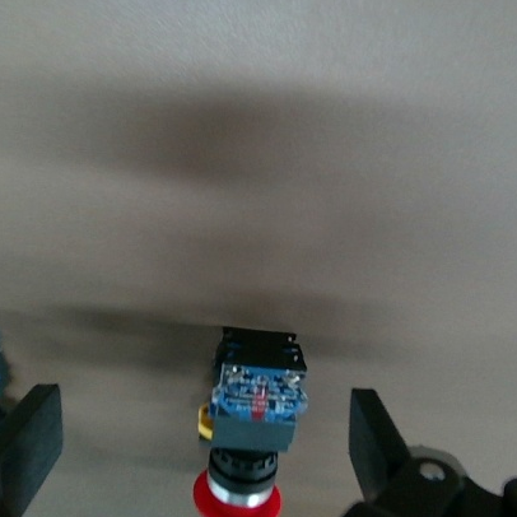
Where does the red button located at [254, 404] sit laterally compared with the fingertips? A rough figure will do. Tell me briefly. Just about 15 mm to the right.
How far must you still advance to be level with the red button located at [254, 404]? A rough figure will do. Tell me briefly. Looks like 21 mm.
